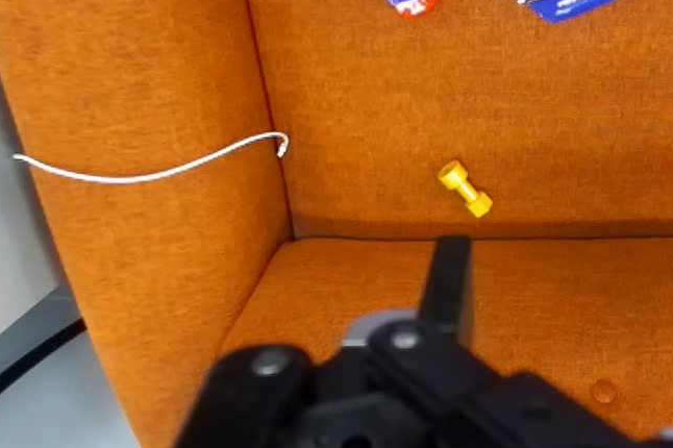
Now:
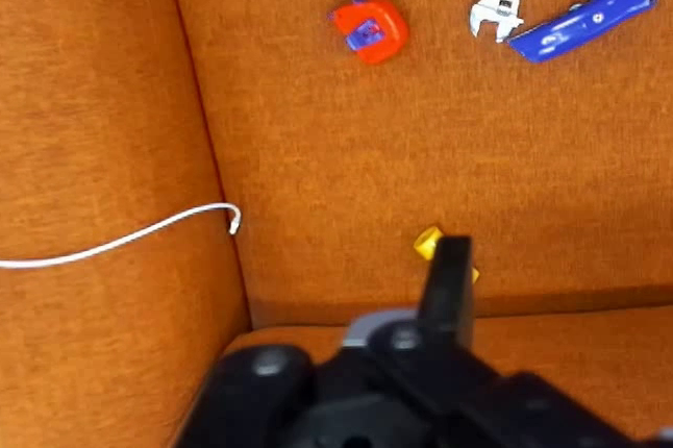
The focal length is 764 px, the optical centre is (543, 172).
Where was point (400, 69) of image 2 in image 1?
[432, 22]
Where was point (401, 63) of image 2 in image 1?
[433, 17]
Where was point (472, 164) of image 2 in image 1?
[491, 108]
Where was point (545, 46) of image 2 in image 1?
[561, 8]
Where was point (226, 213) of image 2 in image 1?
[276, 139]
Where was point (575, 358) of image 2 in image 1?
[572, 279]
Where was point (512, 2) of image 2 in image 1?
out of view
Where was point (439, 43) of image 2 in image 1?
[467, 1]
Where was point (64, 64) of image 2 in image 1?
[148, 12]
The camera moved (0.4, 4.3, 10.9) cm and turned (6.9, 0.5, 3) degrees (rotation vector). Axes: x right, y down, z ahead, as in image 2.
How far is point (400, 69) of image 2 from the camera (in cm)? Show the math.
Same point in image 1: (432, 22)
Lens distortion: small
Corrected for the turn = (432, 22) rotated by (-6.9, -0.5, -3) degrees = (422, 122)
Parallax in y = 122 − 69 = 53 px
Pixels from centre = 122 − 172 = -50 px
Depth = (focal length × move down − pixels from centre × move ahead) / parallax = (764 × 4.3 − (-50) × 10.9) / 53 = (3285.2 − (-545)) / 53 = 3830.2 / 53 = 72.3 cm
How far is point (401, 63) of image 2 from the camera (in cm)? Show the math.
Same point in image 1: (433, 17)
Lens distortion: small
Corrected for the turn = (433, 17) rotated by (-6.9, -0.5, -3) degrees = (423, 117)
Parallax in y = 117 − 63 = 54 px
Pixels from centre = 117 − 172 = -55 px
Depth = (focal length × move down − pixels from centre × move ahead) / parallax = (764 × 4.3 − (-55) × 10.9) / 54 = (3285.2 − (-599.5)) / 54 = 3884.7 / 54 = 71.9 cm
